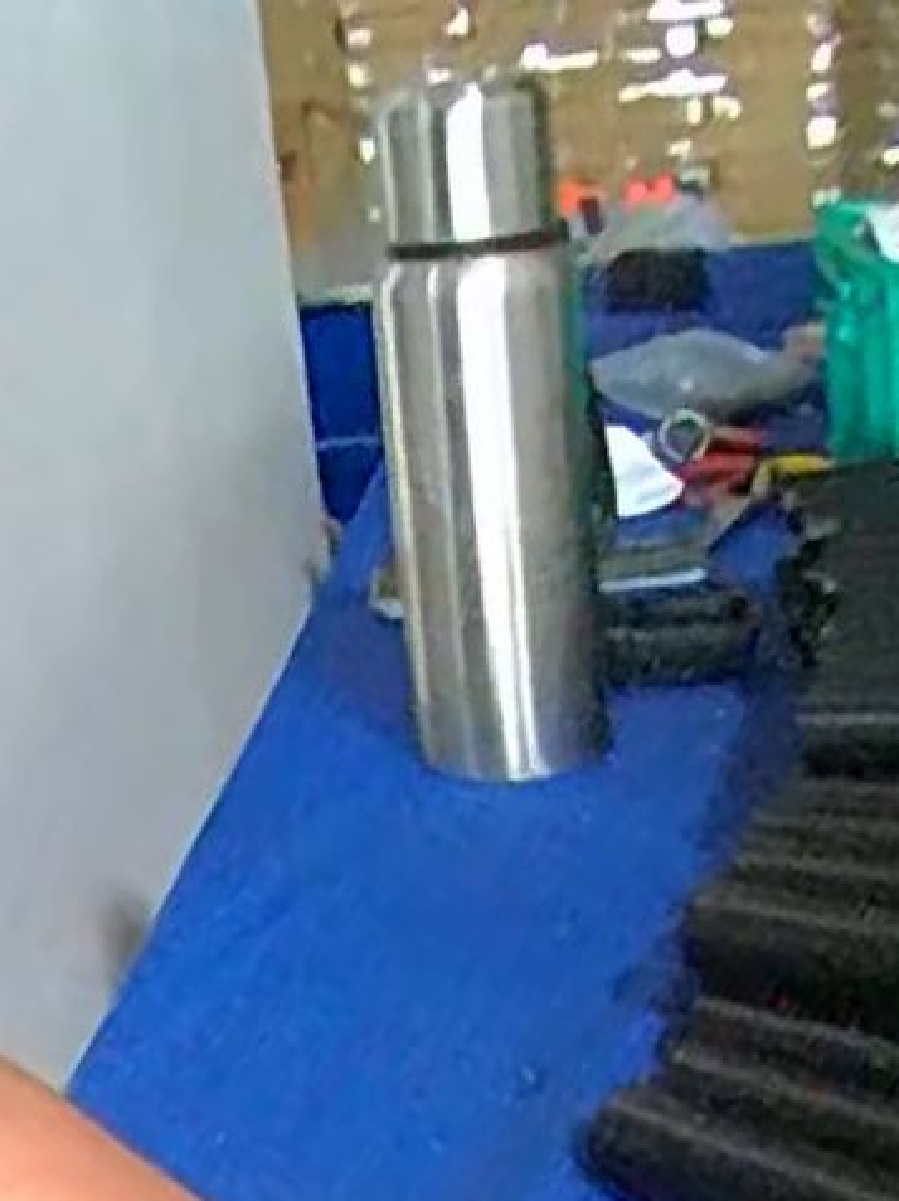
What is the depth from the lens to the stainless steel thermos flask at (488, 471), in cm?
67.4
